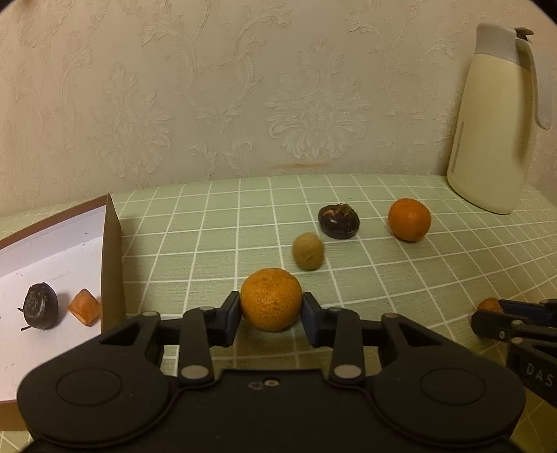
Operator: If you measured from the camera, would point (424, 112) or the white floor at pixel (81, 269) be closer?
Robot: The white floor at pixel (81, 269)
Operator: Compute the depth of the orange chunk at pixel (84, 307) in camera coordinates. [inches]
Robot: About 5.9 inches
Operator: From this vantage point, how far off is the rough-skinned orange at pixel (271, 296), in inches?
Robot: About 5.3 inches
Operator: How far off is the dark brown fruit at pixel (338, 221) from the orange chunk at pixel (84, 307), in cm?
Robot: About 22.4 centimetres
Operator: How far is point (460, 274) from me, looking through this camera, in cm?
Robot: About 19.0 centimetres
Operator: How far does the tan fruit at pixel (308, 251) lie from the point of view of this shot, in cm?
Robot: About 19.2 centimetres
